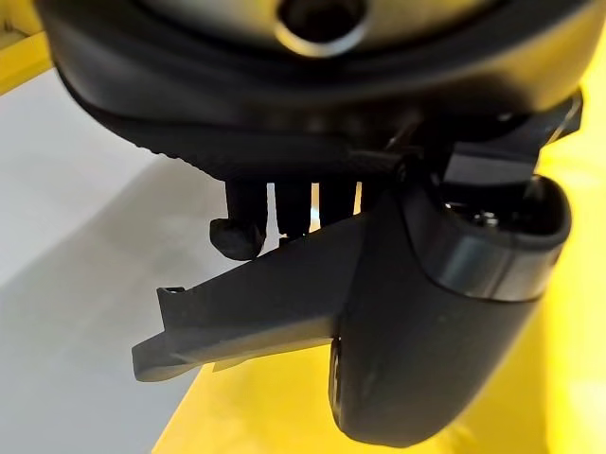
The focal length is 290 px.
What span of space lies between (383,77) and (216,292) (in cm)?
7.9

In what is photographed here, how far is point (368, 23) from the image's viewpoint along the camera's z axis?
0.138 ft

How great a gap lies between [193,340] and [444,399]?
0.263ft

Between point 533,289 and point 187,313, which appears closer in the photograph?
point 533,289

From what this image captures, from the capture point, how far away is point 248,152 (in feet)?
0.203

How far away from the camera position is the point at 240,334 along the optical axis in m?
0.089

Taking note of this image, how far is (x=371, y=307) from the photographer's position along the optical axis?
0.065m

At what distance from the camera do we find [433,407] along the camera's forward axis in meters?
0.070

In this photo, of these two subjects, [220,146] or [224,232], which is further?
[224,232]

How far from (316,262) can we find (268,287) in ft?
0.061

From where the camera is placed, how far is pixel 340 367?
0.077 m

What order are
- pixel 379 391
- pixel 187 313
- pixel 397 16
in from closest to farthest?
pixel 397 16 < pixel 379 391 < pixel 187 313

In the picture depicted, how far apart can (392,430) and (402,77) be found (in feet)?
0.283

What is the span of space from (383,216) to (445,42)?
0.032 metres

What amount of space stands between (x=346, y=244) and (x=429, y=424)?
0.053 meters

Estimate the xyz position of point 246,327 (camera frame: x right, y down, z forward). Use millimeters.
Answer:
(-21, 27, 88)

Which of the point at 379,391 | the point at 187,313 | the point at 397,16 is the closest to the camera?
the point at 397,16

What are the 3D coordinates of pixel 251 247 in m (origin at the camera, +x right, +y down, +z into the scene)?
(-0.026, 0.003, 0.113)

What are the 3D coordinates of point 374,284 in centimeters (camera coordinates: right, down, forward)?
(1.3, 1.0, 6.4)

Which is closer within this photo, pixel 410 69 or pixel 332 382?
pixel 410 69

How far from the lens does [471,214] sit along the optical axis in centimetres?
5.2

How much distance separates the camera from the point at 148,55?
0.154 ft

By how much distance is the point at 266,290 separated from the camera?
0.084 m
